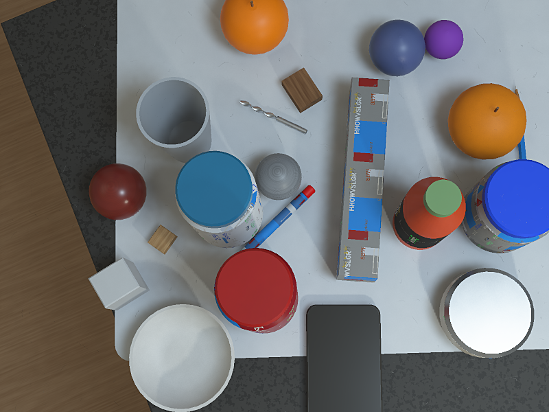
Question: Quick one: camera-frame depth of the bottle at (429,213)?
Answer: 66.0 centimeters, roughly.

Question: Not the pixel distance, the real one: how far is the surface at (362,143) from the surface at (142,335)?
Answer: It comes to 28.5 centimeters.

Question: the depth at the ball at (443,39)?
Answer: I'd estimate 77.6 centimeters.

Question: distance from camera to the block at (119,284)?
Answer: I'd estimate 73.3 centimeters.

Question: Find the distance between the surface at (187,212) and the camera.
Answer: Close to 65.9 centimeters.

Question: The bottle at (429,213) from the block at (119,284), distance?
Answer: I get 29.8 centimeters.

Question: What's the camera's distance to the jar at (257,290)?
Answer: About 62.5 centimeters.

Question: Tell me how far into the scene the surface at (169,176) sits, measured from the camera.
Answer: I'd estimate 80.1 centimeters.

